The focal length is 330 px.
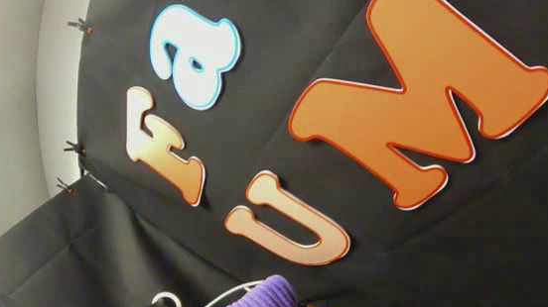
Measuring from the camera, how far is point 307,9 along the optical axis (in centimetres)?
43.7

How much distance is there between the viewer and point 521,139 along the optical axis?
37.5 centimetres

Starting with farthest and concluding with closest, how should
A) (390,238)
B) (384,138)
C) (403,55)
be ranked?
(390,238)
(384,138)
(403,55)

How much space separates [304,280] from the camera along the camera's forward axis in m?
0.829

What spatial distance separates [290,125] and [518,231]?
19.65 inches

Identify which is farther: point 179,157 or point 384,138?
point 179,157

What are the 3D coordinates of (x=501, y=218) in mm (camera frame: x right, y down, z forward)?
(416, 127, 460)

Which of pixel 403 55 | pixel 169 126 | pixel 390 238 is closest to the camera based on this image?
pixel 403 55

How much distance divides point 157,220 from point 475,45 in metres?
0.941

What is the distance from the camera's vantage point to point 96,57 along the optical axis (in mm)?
787

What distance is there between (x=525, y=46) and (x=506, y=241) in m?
0.418

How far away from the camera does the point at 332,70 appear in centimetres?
47.2

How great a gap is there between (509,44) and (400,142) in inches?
9.85

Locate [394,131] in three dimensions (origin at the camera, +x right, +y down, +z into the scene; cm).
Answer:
(19.0, -4.2, 47.5)

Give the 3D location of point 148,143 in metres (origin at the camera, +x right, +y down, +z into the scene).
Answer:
(-0.340, -0.035, 0.812)

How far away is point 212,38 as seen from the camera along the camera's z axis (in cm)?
55.7

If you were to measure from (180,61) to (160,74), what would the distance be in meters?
0.082

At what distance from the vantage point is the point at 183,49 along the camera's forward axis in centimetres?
60.9

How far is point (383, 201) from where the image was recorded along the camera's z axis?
0.566m

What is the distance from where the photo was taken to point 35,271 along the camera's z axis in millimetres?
571

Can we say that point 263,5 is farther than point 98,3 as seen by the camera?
No

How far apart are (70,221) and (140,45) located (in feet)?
1.836
